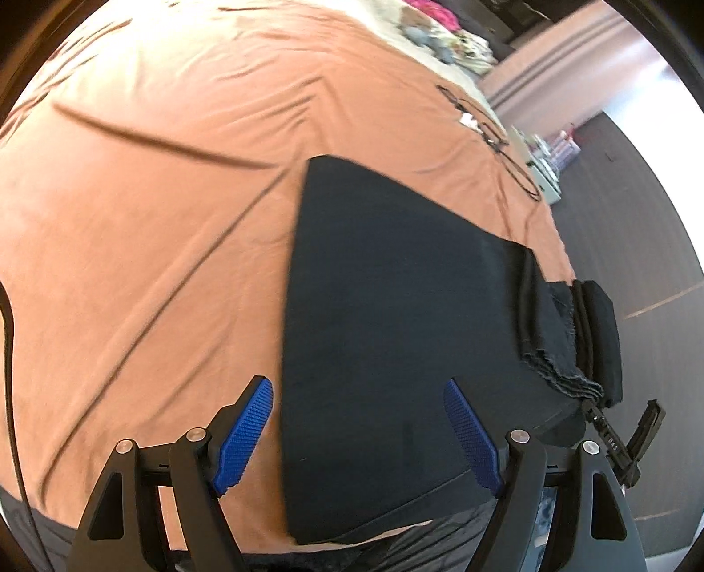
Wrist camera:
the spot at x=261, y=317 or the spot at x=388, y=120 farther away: the spot at x=388, y=120
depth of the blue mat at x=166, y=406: no blue mat in this image
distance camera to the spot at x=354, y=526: 12.7 cm
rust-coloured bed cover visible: Y
